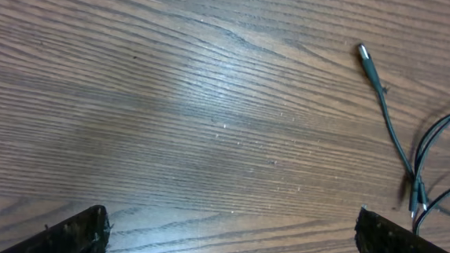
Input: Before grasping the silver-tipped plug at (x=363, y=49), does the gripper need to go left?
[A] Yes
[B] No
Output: [B] No
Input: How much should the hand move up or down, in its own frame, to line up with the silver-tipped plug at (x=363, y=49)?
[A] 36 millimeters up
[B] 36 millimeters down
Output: [A] 36 millimeters up
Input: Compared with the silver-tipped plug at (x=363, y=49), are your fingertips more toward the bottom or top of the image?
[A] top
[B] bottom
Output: [B] bottom
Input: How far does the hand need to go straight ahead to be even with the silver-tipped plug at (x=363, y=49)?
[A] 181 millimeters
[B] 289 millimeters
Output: [A] 181 millimeters
